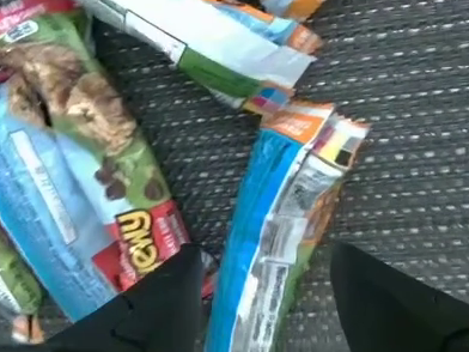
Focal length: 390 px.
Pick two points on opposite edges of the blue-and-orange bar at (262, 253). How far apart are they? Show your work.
True size ~ 2.8 cm
Edge pixels: (226, 240), (306, 270)
Size in pixels = sqrt((306 - 226)**2 + (270 - 240)**2) = 85 px
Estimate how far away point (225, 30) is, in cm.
11.0
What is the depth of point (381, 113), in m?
0.14
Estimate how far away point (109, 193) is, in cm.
13.8
